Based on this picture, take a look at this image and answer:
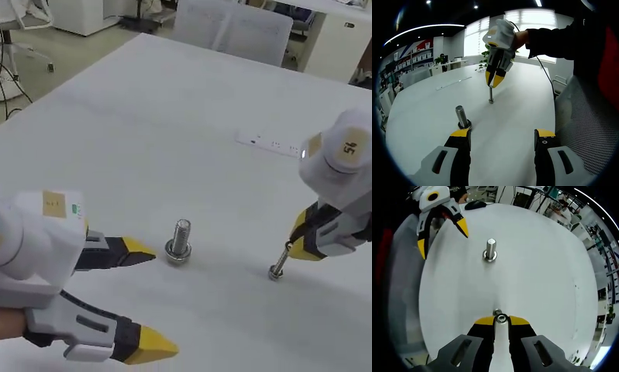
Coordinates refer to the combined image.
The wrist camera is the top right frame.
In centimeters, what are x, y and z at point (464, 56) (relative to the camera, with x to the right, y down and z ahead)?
(-185.6, -213.8, 422.4)

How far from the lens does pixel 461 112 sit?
0.160 m

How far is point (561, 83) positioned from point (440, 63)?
3.759 metres

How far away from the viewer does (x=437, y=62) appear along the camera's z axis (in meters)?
2.477

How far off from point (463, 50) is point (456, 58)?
51.50 inches

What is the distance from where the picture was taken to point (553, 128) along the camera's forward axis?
0.581 feet

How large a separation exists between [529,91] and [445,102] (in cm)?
40.5

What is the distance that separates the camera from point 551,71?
6.395ft

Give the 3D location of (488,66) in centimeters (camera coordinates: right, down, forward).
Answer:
(-2.3, -8.7, 25.6)

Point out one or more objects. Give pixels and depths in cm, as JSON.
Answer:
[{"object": "thin small bolt", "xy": [491, 94], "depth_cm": 28.8}]

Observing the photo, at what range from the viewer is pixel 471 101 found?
1.033ft

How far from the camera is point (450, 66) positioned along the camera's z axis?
3.218m

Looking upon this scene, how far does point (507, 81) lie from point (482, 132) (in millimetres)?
411

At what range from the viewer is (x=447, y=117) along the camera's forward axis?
8.71 inches

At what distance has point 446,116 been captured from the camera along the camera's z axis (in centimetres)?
22.4

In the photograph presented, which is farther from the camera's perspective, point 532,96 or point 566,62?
point 566,62

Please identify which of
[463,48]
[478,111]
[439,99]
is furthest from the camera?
[463,48]

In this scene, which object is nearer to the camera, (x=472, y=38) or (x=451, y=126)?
(x=451, y=126)
